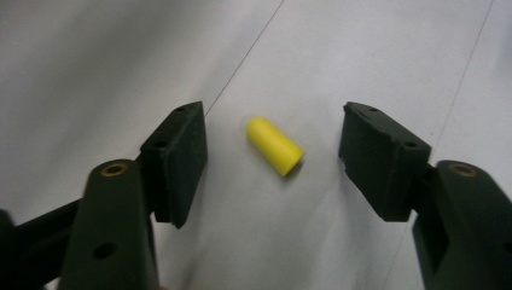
<question>Quick check: width of the yellow earplug at [283, 154]?</question>
<answer>10 millimeters</answer>
<question>Next: overall length of the yellow earplug at [283, 154].
[a] 50 millimeters [b] 24 millimeters [c] 105 millimeters</question>
<answer>[b] 24 millimeters</answer>
